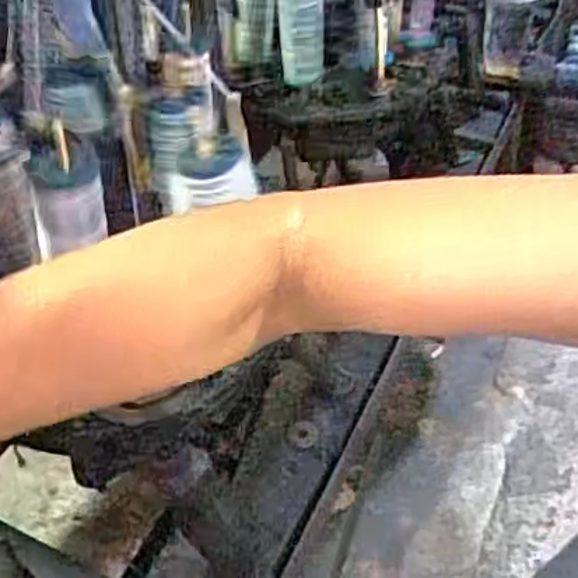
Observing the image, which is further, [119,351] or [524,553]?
[524,553]

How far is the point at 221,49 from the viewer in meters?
0.875

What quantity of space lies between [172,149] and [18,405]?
32.6 centimetres

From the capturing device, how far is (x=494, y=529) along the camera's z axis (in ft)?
4.554

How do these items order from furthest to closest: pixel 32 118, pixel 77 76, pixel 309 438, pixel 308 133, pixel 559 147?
pixel 559 147 → pixel 308 133 → pixel 309 438 → pixel 77 76 → pixel 32 118

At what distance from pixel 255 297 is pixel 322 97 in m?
0.602

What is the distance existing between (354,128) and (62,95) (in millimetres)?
394

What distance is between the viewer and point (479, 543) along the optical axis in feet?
4.515

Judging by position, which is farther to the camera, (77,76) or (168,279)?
(77,76)

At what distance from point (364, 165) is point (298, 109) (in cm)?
10.7

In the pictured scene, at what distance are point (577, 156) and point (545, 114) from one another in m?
0.161

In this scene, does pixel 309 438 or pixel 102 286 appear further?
pixel 309 438

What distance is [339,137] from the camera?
893 mm

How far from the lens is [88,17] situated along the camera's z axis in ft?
1.848

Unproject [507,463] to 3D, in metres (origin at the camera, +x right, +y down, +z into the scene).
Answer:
(0.379, 0.303, 1.435)

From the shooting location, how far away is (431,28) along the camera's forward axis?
97.6 centimetres

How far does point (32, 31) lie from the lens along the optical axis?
21.50 inches

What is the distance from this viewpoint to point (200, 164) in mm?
504

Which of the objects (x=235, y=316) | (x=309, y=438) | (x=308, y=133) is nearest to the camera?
(x=235, y=316)

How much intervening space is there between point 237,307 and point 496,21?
1074 millimetres

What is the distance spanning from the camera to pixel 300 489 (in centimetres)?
78.7

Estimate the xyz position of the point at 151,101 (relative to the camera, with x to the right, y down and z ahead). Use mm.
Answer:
(-95, -130, 548)

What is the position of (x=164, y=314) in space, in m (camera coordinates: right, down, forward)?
(-0.046, 0.009, 0.294)
